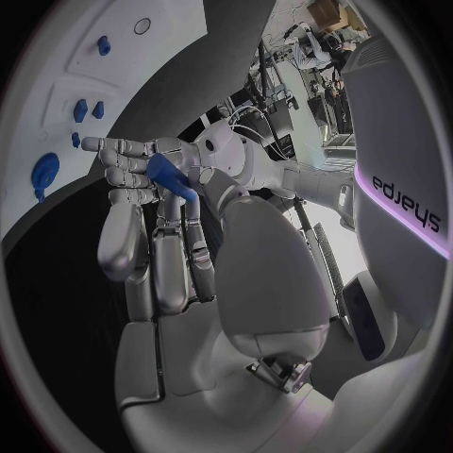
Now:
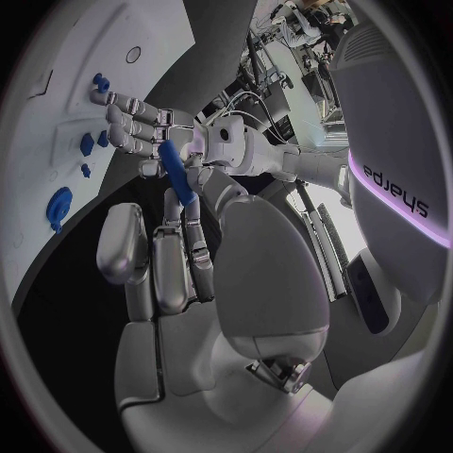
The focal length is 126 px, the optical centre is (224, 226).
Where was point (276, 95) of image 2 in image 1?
[281, 113]
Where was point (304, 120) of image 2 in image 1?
[305, 142]
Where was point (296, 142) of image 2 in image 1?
[297, 161]
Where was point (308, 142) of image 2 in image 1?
[307, 165]
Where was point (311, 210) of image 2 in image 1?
[308, 229]
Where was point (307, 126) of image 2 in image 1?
[308, 149]
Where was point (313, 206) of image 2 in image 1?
[310, 224]
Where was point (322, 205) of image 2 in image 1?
[319, 224]
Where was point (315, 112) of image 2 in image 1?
[317, 136]
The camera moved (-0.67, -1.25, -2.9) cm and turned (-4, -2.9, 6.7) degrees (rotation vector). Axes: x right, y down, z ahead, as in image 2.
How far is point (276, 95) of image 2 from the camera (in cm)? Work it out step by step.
Match in image 1: (281, 113)
Lens distortion: too large to triangulate
Depth ≈ 108.5 cm
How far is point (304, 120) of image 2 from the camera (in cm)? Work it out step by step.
Match in image 1: (305, 142)
Lens distortion: too large to triangulate
Depth ≈ 228.9 cm
